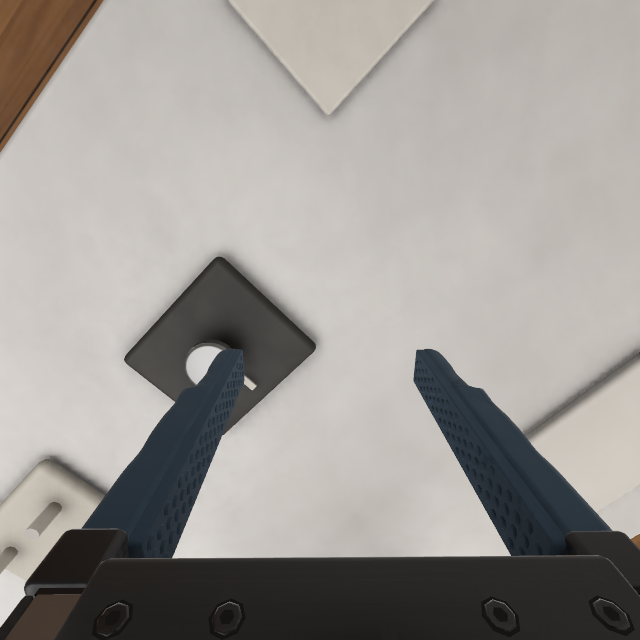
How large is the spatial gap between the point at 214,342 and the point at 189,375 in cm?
4.2

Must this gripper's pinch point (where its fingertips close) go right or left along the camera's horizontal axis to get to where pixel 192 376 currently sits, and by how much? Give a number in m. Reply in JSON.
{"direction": "left", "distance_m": 0.129}

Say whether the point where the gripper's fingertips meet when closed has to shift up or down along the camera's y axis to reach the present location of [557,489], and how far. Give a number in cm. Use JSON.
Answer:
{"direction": "down", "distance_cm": 1.8}

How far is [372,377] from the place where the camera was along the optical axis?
1.297 feet

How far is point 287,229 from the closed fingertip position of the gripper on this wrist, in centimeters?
21.3

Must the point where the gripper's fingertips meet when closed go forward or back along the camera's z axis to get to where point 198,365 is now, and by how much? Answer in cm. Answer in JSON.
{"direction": "forward", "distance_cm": 17.2}

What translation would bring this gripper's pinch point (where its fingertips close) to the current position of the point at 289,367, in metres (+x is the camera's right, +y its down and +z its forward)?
(-0.037, 0.029, 0.207)

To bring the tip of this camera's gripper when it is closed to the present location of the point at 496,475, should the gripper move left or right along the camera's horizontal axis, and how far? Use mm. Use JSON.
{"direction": "right", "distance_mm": 42}

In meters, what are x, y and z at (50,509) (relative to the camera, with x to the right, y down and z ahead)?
(-0.317, 0.223, 0.412)

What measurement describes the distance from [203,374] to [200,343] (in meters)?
0.031

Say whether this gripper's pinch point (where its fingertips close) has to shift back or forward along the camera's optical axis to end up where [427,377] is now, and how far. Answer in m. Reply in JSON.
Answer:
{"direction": "back", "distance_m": 0.019}

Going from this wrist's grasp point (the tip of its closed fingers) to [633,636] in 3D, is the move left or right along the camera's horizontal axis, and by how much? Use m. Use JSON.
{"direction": "right", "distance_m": 0.036}

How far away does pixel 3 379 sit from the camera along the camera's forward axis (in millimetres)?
391

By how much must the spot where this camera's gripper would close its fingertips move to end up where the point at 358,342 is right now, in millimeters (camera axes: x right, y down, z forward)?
(38, 3, 216)

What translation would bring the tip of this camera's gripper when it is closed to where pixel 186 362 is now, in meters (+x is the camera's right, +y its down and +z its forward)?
(-0.133, 0.019, 0.171)

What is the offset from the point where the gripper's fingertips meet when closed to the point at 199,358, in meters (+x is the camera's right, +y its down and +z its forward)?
(-0.120, 0.015, 0.169)

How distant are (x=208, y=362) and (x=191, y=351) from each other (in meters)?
0.019

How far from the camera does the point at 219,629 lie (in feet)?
0.149

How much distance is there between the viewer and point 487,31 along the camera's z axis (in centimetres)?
29.7

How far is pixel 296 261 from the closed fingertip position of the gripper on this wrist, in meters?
0.207
